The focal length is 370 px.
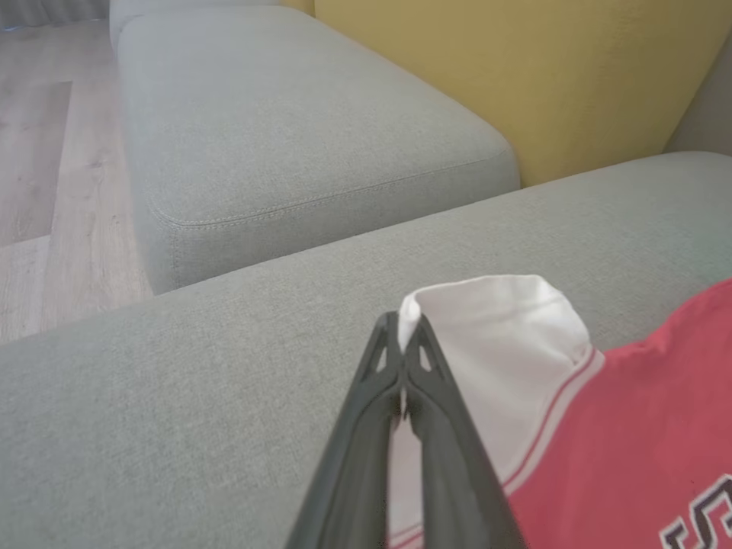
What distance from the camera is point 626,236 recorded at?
0.339 meters

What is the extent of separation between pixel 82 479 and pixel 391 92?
655 millimetres

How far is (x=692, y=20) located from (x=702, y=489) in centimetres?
62.9

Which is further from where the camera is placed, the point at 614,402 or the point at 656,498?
the point at 614,402

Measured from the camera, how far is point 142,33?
98.3cm

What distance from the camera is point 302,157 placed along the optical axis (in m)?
0.501

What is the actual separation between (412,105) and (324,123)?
164 mm

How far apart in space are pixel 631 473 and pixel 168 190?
1.720 feet

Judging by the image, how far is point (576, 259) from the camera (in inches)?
12.41

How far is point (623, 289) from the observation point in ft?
0.935

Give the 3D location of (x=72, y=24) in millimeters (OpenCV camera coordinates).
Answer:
(-1913, -1633, 2555)

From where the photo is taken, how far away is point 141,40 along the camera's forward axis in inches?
36.80

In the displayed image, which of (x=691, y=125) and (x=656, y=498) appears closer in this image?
(x=656, y=498)

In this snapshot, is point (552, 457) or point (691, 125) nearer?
point (552, 457)

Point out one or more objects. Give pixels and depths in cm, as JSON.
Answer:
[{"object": "yellow backrest", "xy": [523, 69], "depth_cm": 59.6}]

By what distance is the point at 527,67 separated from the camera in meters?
0.589

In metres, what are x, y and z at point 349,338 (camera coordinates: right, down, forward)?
(-0.011, 0.045, 0.262)

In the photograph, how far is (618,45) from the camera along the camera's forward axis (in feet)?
1.559
